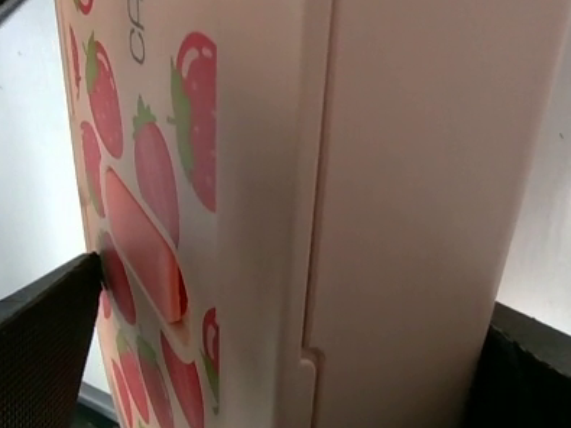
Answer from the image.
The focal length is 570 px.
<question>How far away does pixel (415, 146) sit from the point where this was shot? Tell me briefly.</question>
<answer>Measured from the camera, pixel (415, 146) is 69mm away.</answer>
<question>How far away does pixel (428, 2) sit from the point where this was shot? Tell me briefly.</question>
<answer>Measured from the camera, pixel (428, 2) is 61mm away.</answer>
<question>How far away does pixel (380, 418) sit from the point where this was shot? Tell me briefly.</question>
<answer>Measured from the camera, pixel (380, 418) is 87mm away.</answer>
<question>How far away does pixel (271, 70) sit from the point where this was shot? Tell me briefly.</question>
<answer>Measured from the camera, pixel (271, 70) is 62mm away.</answer>
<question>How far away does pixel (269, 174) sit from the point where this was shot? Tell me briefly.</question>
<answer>Measured from the camera, pixel (269, 174) is 67mm away.</answer>
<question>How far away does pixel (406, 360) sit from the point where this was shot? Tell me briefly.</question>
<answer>Measured from the camera, pixel (406, 360) is 84mm away.</answer>
